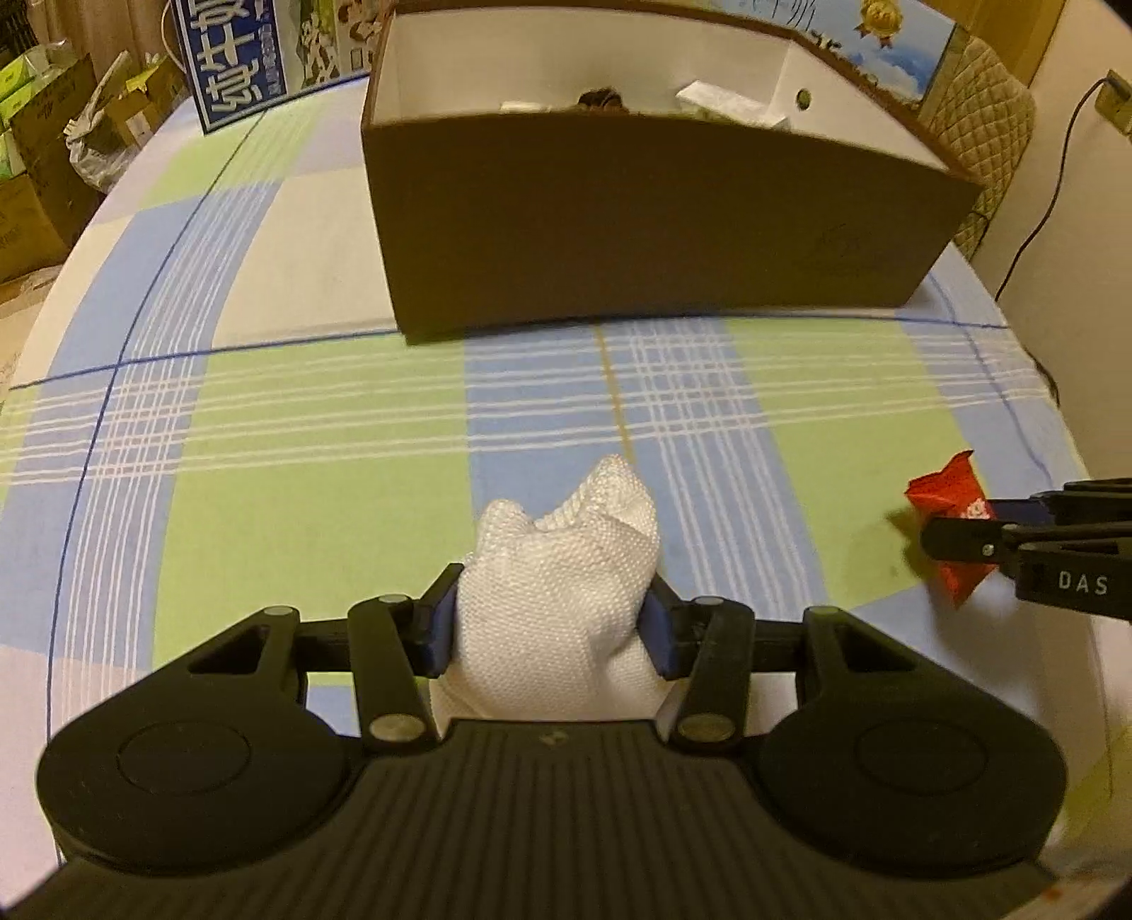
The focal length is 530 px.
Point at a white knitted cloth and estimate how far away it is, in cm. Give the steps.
Pixel: (548, 599)
Opposite edges: (457, 598), (646, 585)
Span in the image = √((646 - 457)² + (598 - 585)²) = 189 px
Real span ≈ 4.6 cm
Distance = focal length · real span / span in the image = 530 · 4.6 / 189 = 12.9 cm
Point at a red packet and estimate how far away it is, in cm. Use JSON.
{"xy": [949, 493], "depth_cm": 18.6}
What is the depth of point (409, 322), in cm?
24.5
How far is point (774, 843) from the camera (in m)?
0.039
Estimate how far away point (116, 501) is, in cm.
19.6
